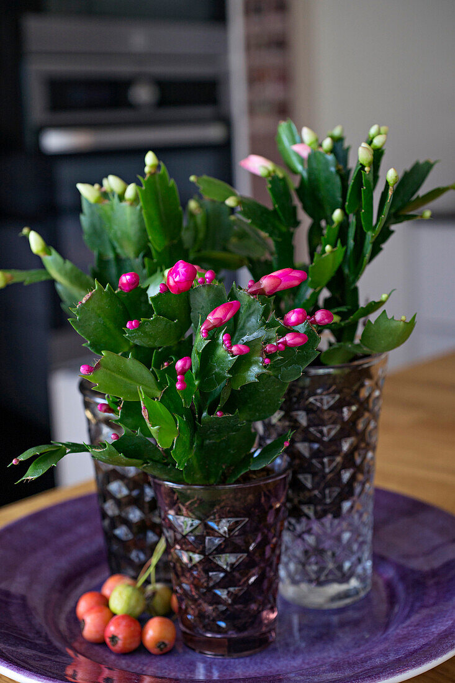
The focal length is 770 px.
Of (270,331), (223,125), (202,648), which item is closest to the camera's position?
(270,331)

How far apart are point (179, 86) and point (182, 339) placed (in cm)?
198

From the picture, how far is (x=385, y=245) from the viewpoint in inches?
114

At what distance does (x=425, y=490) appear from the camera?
2.71 feet

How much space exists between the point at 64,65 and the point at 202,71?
1.63 feet

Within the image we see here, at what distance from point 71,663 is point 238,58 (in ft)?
7.37

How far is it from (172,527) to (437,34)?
3121 millimetres

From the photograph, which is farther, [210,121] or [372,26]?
[372,26]

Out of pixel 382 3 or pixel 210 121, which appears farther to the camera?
pixel 382 3

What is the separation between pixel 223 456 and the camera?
50cm

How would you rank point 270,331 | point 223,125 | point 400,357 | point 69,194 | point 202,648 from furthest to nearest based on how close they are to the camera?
point 400,357
point 223,125
point 69,194
point 202,648
point 270,331

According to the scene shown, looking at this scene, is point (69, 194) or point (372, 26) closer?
point (69, 194)

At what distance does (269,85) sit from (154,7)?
0.52 m

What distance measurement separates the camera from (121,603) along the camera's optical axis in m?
0.57

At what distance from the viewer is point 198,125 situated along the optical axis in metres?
2.36

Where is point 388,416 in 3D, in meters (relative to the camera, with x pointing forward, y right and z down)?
(1.05, 0.22, 0.10)

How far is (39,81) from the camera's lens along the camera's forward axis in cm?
198

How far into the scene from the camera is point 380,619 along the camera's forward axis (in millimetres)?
585

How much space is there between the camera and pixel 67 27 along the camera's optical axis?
202 cm

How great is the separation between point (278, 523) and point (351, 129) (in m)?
2.55

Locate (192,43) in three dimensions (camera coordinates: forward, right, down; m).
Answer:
(2.32, -0.11, -0.90)

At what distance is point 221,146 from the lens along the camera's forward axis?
2.47 m

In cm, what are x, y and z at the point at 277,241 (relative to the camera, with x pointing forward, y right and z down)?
(57, 4, -7)
